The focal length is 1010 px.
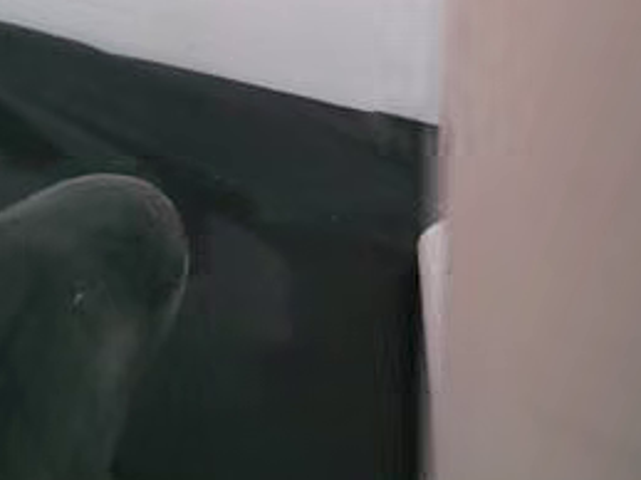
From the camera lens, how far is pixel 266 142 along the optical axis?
44.5 cm

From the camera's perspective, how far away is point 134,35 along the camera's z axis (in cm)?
42.5

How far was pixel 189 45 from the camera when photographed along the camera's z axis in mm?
427

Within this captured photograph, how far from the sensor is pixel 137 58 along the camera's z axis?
43.4 cm

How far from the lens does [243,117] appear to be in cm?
44.5

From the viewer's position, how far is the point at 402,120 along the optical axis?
45.5cm

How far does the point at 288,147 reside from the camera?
44.6cm

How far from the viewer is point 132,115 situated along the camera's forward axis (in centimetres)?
43.9

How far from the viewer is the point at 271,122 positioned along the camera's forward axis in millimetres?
447
